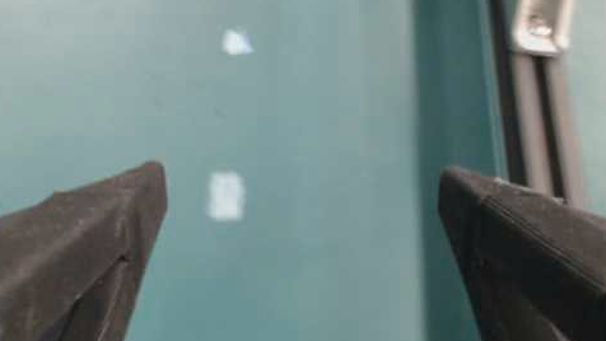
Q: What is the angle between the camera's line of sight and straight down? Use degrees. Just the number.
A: 31
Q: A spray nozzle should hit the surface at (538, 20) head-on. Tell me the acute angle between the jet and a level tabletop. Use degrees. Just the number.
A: 83
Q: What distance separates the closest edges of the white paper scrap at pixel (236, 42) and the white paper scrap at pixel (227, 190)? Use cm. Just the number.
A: 5.6
